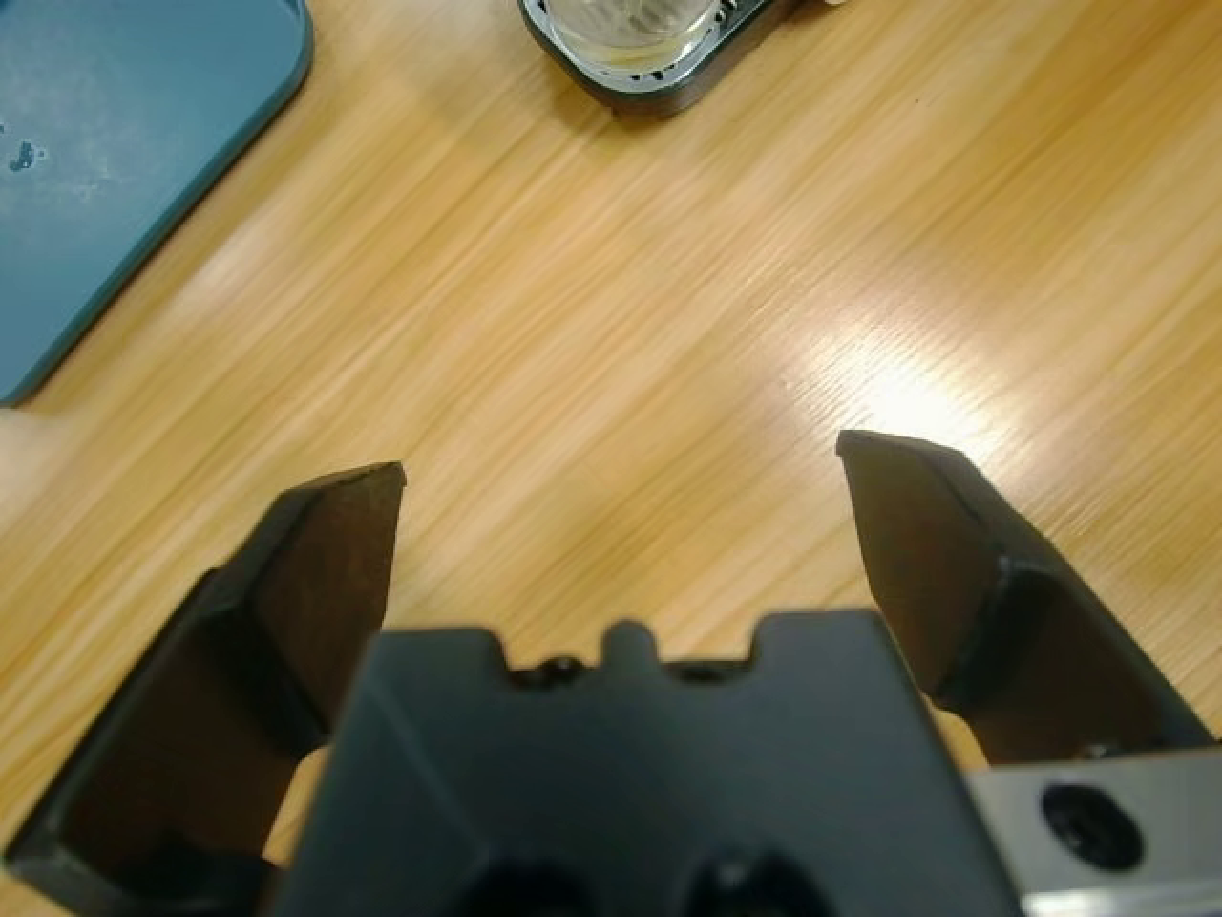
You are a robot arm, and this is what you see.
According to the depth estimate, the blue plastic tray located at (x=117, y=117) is 9.5 in from the camera.
